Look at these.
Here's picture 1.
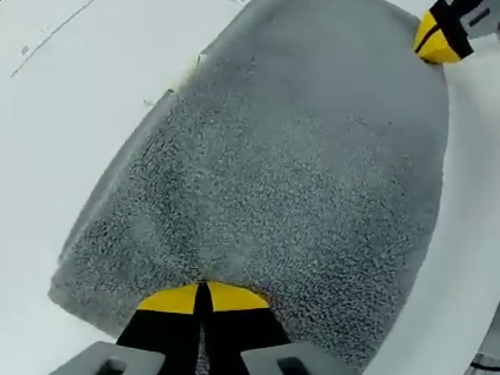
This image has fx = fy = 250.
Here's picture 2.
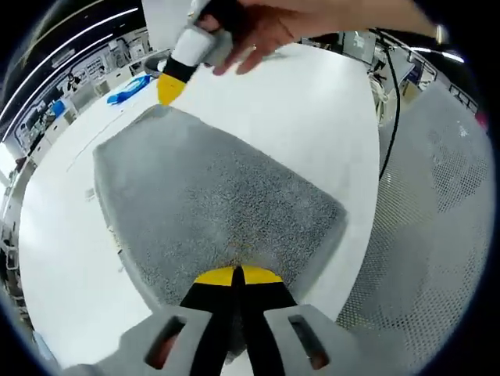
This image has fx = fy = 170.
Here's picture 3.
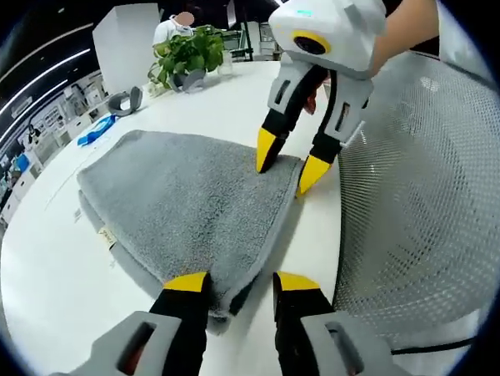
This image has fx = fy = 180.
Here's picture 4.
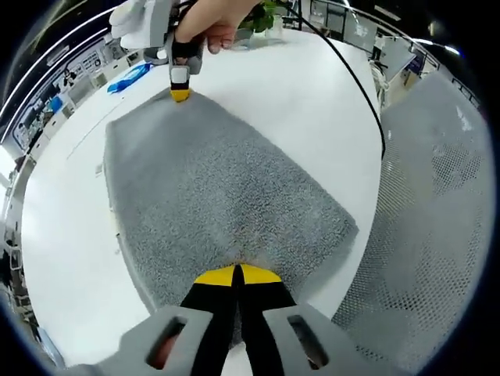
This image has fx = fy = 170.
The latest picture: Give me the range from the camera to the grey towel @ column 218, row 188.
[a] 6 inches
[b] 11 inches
a
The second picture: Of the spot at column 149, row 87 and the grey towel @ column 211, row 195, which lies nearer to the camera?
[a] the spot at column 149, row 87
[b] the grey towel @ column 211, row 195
b
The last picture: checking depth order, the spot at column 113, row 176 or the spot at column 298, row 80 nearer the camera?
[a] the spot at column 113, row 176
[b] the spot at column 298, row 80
a
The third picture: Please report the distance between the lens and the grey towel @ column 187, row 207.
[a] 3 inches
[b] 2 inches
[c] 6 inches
c
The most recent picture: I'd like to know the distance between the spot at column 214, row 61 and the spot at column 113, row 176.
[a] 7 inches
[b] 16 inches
b
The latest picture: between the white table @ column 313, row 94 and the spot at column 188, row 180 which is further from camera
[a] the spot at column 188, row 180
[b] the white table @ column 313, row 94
b
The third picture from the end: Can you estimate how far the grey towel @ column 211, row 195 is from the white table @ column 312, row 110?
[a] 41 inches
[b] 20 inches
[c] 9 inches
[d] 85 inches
c
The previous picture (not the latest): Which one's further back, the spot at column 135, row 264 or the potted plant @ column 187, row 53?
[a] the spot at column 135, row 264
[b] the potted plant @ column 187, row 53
b
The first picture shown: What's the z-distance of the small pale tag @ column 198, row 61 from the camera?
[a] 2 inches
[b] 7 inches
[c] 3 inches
b
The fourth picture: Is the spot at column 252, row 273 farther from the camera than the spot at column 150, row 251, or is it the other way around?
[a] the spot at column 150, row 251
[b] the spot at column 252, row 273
a
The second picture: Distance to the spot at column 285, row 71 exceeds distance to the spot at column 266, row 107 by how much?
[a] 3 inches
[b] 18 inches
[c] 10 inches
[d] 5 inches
d
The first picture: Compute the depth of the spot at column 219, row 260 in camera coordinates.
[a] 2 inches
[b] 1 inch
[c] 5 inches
c
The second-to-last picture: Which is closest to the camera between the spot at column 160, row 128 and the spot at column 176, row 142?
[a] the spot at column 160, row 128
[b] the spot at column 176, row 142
b
